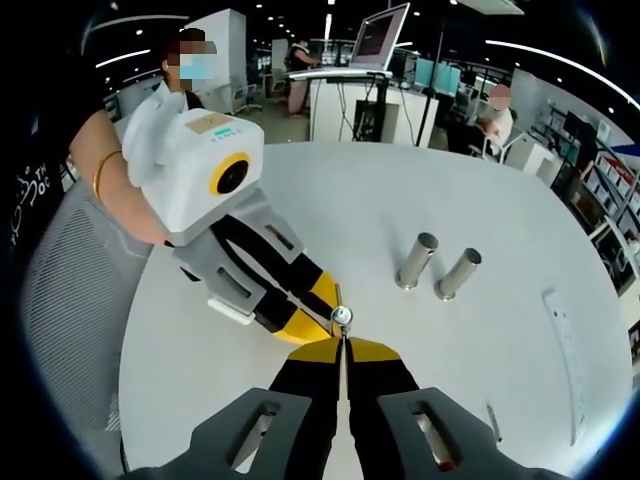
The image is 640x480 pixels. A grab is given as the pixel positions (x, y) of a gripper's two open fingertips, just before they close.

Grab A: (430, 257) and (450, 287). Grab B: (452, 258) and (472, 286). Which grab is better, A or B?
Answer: B

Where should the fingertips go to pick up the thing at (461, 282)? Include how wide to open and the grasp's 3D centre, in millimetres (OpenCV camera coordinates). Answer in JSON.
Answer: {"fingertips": [[443, 261], [473, 288]], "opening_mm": 42, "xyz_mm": [123, 29, 180]}

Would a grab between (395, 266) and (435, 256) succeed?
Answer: Yes

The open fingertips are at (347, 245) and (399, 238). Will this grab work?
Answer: No

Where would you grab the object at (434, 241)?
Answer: [[398, 251], [434, 273]]

